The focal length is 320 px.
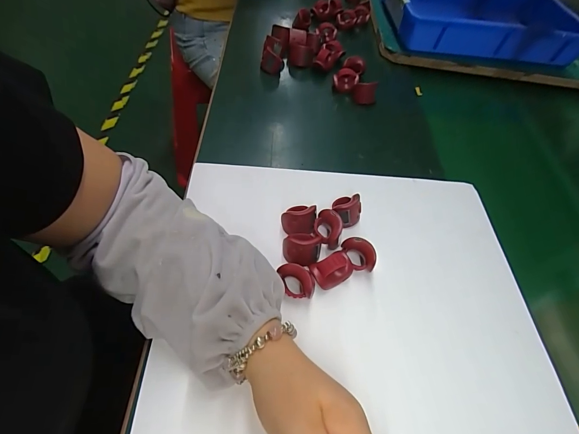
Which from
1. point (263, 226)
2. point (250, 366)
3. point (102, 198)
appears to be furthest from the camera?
point (263, 226)

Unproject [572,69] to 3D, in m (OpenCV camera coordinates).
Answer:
(0.574, -0.298, 0.638)

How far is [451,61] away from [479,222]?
1.141 feet

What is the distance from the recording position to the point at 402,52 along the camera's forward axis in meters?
0.566

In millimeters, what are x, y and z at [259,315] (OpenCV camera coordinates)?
(-23, 74, 238)

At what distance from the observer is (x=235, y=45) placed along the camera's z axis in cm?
64.2

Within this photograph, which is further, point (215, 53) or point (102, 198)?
point (215, 53)

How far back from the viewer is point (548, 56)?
0.588 metres

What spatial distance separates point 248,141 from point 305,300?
44.5cm

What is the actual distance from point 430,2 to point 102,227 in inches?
31.48

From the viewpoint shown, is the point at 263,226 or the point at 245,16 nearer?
the point at 263,226

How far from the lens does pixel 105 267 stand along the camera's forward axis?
26.1cm

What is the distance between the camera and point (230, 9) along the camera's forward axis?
31.32 inches

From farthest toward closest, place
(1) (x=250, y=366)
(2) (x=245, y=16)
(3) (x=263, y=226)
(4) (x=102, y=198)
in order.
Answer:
(2) (x=245, y=16) → (3) (x=263, y=226) → (4) (x=102, y=198) → (1) (x=250, y=366)

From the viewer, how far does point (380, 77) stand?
531mm

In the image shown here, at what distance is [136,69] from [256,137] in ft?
4.555

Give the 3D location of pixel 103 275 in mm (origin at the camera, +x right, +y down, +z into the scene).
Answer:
(-156, 50, 265)

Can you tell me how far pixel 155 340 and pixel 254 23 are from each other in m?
0.646

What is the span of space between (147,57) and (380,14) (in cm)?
158.4

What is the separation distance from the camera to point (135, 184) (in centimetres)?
26.8

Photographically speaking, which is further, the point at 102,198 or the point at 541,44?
the point at 541,44

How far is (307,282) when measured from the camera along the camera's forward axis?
29.7 cm

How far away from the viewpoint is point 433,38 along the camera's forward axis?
545mm
